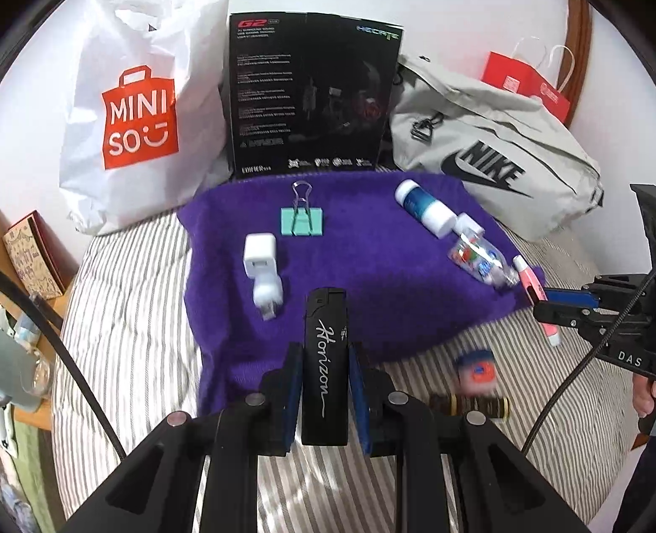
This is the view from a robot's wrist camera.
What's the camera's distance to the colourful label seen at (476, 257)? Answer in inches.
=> 9.3 inches.
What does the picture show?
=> A black gripper reaches over a striped surface with a purple cloth, assorted small items, several bags and a black box.
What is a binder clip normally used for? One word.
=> Fastening
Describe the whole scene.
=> A purple cloth lies on a striped, padded surface, with a binder clip, white plug-like items, a bottle and other small things on and around it. Behind it are a white plastic bag, a black product box, a pale Nike bag and a small red paper bag. Black gripper jaws reach in from the bottom, and part of a hand shows at the right edge.
